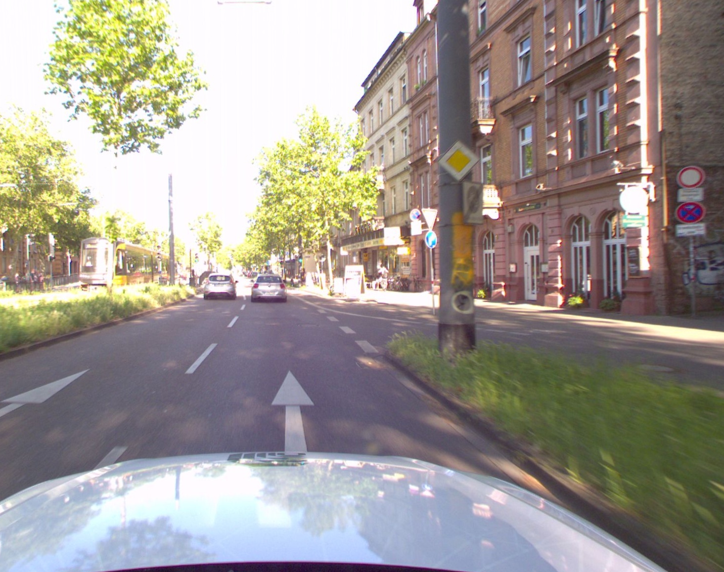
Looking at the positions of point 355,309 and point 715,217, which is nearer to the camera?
point 715,217

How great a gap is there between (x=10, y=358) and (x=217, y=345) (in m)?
3.79

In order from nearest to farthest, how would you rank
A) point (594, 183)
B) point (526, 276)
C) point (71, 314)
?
point (71, 314) → point (594, 183) → point (526, 276)

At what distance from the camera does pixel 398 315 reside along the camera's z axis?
17658mm

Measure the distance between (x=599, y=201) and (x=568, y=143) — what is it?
99.7 inches

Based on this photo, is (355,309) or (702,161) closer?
(702,161)

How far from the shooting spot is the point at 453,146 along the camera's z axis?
6987mm

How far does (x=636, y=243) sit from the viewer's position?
16483 millimetres

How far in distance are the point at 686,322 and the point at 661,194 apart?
3788mm

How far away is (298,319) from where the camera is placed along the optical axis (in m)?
15.4

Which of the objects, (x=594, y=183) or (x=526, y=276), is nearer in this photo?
(x=594, y=183)

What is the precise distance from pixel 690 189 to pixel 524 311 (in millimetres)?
5837

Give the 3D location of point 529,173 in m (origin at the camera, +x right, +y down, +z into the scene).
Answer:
(7.22, -5.06, 23.67)

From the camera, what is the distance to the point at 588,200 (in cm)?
1838

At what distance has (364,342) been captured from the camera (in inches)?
416

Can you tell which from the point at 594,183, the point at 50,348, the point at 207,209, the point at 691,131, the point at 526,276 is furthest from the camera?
the point at 207,209

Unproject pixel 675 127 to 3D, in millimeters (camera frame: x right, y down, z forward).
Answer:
(8629, -4518, 15818)

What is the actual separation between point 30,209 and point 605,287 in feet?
177

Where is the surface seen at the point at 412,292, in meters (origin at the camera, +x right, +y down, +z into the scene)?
(2.84, 0.38, 32.22)

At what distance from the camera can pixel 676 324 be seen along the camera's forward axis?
14.3m

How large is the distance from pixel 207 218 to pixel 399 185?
146 ft

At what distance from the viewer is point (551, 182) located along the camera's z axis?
19984 millimetres

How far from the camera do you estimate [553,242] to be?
1999 cm
